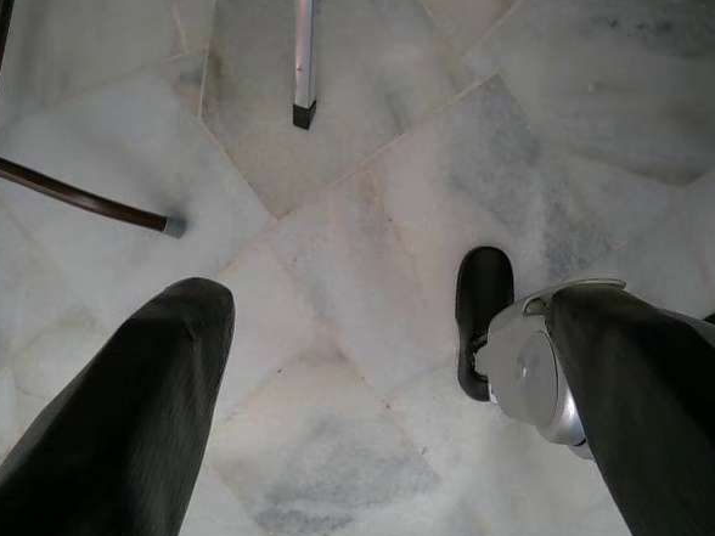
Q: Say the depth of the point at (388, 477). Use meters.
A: Its depth is about 0.649 m.
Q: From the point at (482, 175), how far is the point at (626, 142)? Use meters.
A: approx 0.174 m
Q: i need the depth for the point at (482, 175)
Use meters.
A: Approximately 0.605 m.
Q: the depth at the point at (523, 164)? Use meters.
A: 0.599 m or so.
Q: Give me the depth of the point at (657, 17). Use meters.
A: It's about 0.569 m away.
